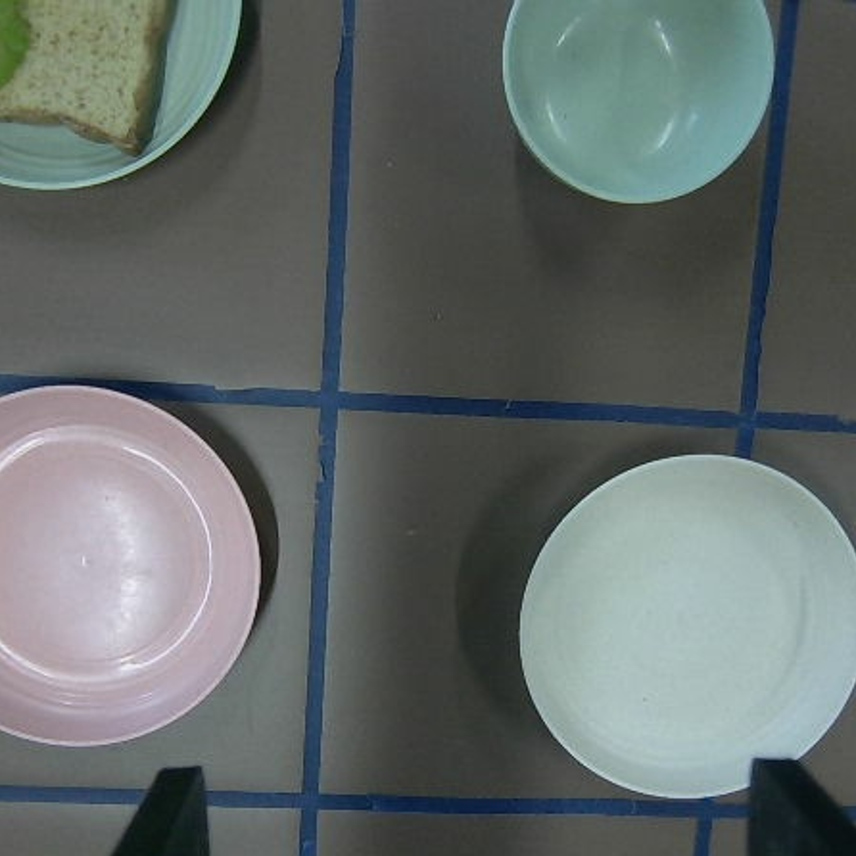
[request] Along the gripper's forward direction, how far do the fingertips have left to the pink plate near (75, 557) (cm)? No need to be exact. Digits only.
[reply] 35
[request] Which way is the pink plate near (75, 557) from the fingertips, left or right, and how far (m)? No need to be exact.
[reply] 0.20 left
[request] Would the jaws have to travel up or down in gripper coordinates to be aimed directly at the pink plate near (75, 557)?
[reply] down
